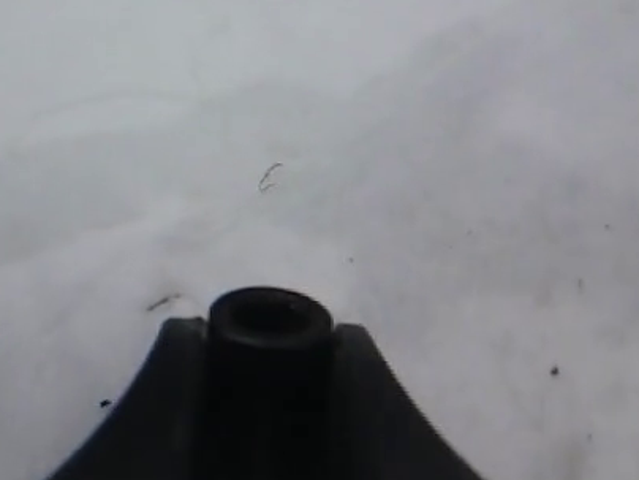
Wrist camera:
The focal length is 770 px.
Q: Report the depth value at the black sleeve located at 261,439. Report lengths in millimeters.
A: Depth: 108 millimeters.
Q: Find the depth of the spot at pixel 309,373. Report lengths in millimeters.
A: The depth is 106 millimeters.
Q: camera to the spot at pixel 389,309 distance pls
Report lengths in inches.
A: Approximately 10.9 inches.
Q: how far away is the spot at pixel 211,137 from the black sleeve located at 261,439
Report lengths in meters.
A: About 0.265 meters apart.
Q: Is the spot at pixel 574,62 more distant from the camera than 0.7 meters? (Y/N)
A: N.
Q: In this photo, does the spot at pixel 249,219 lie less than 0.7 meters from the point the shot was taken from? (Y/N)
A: Y.
